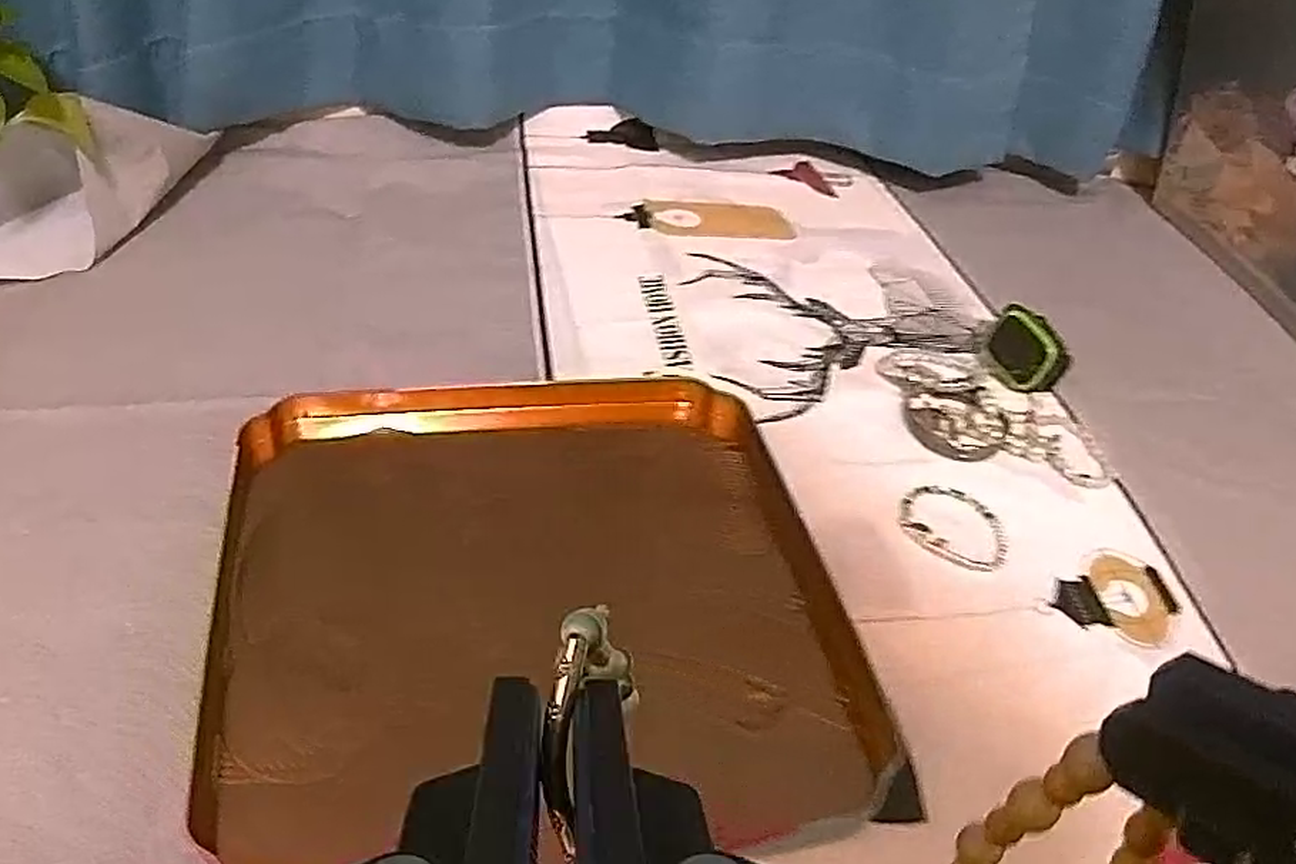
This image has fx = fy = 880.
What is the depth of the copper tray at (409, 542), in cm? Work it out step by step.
Real size ~ 26.2 cm
Opposite edges: (207, 658), (832, 585)
Size in the image = sqrt((832 - 207)**2 + (658 - 585)**2) = 629 px
Depth = focal length * real size / size in the image = 880 * 26.2 / 629 = 36.7 cm
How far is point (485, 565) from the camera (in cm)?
38.0
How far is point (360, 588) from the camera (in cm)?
36.6
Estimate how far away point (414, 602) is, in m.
0.36
